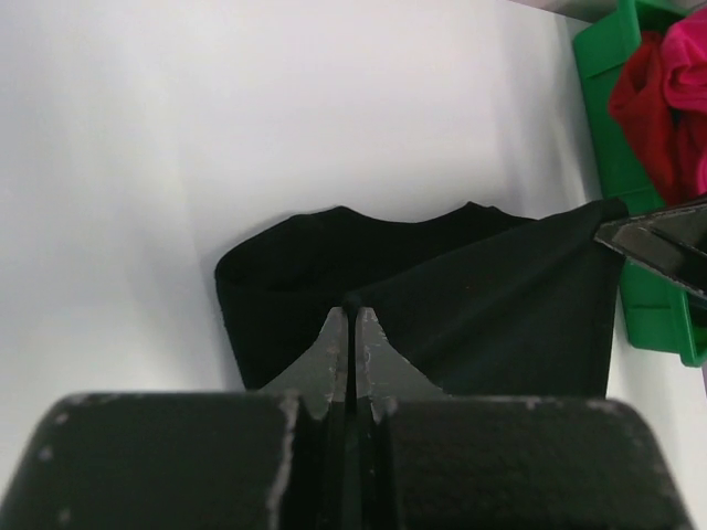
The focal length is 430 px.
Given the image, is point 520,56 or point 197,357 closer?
point 197,357

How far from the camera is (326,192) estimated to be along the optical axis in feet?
0.846

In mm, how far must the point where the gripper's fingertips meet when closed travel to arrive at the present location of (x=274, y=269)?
93

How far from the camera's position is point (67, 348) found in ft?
0.568

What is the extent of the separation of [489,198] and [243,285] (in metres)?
0.217

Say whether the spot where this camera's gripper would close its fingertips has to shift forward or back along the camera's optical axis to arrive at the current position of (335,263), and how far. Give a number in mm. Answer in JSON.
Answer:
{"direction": "forward", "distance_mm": 104}

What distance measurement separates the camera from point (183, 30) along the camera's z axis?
0.215 metres

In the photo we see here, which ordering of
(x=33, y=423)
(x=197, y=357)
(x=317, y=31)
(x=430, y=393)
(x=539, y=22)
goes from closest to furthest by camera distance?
(x=430, y=393), (x=33, y=423), (x=197, y=357), (x=317, y=31), (x=539, y=22)

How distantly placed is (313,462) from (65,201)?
0.180 meters

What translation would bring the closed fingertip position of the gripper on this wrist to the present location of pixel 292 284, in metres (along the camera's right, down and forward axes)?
(-0.032, -0.006, 0.087)

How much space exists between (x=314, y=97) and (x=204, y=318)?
0.142 metres

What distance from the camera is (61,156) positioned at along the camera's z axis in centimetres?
18.0

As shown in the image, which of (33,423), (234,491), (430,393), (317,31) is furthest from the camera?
(317,31)

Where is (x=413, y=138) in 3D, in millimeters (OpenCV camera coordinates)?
(41, -87, 302)

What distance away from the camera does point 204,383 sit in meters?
0.204

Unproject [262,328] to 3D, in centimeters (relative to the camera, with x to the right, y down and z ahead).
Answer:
(-4.6, 3.3, 21.5)

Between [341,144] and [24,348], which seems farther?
[341,144]

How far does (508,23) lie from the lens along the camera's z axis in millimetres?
384

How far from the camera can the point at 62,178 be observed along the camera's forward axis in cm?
18.0

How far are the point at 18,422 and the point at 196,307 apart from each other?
0.258ft

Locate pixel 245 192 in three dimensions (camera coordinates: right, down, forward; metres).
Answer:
(-0.057, -0.037, 0.228)

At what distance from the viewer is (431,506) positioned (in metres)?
0.030

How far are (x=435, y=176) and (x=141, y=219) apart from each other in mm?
198

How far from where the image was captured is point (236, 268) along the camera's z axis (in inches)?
8.65

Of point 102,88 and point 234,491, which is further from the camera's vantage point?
point 102,88

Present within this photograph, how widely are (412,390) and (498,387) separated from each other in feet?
0.684

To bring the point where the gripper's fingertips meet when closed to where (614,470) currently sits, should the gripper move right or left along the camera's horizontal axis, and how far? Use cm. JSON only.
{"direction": "right", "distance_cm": 2.1}
